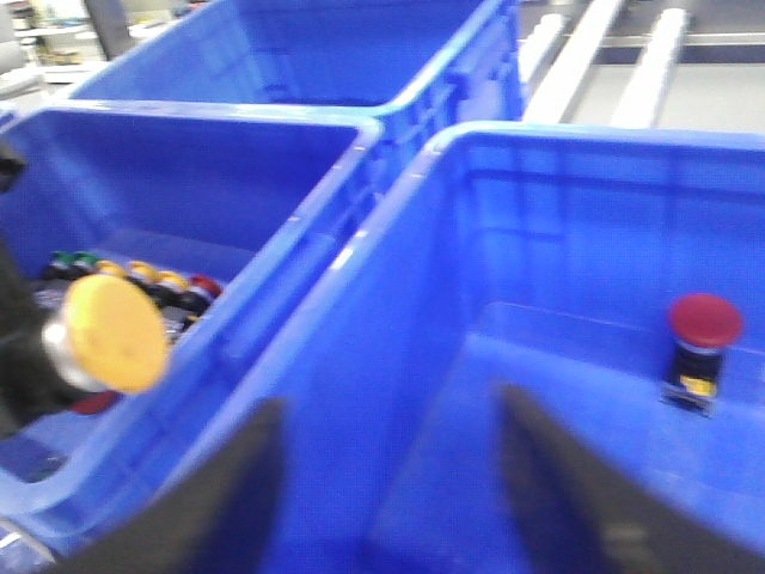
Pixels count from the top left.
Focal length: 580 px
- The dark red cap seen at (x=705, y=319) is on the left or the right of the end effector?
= right
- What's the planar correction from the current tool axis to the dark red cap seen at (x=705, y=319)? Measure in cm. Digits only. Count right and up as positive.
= [17.8, -6.7]
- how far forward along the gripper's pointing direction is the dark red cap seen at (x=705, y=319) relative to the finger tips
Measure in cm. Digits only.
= 19.6
